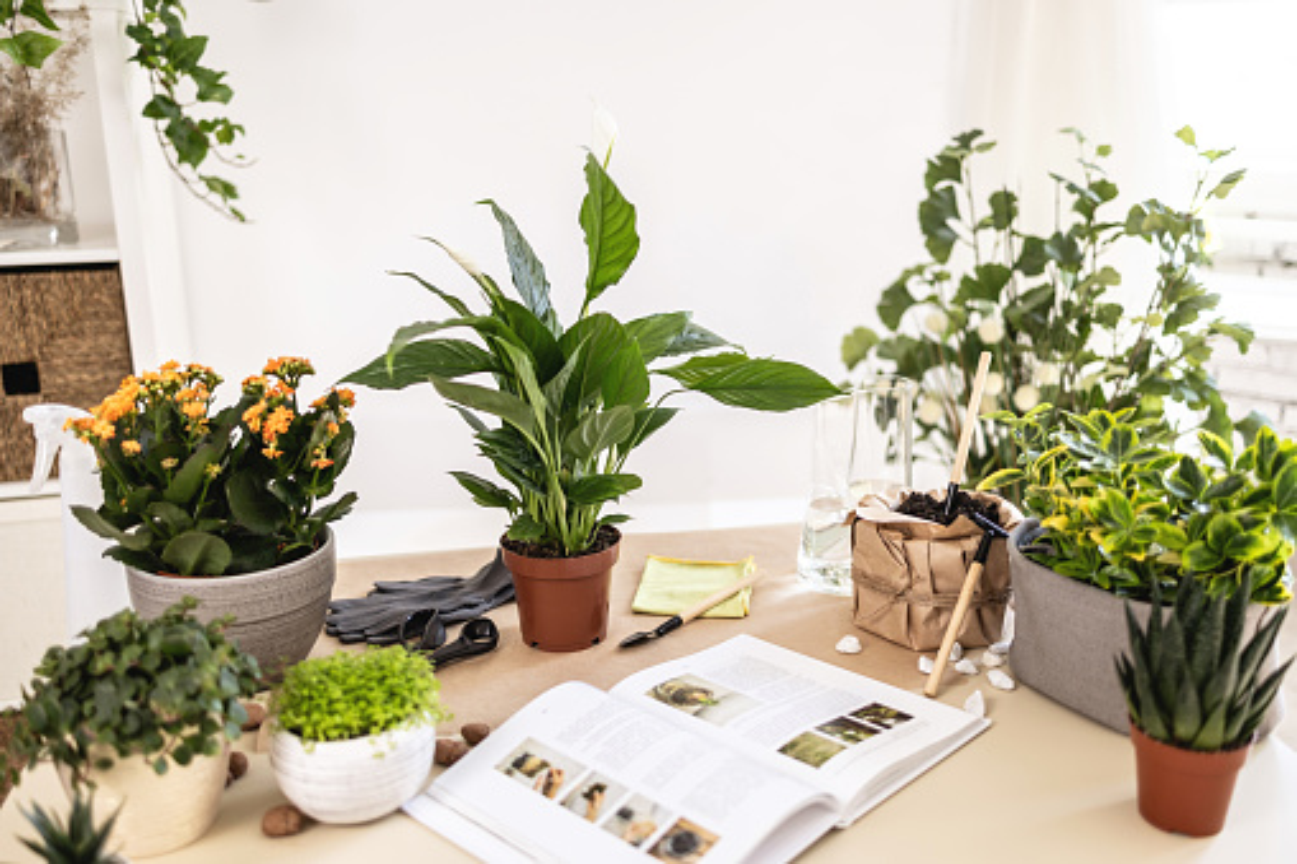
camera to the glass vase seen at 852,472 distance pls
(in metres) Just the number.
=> 1.56
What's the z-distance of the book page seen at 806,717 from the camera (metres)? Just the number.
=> 1.27
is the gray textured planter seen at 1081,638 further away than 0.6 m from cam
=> yes
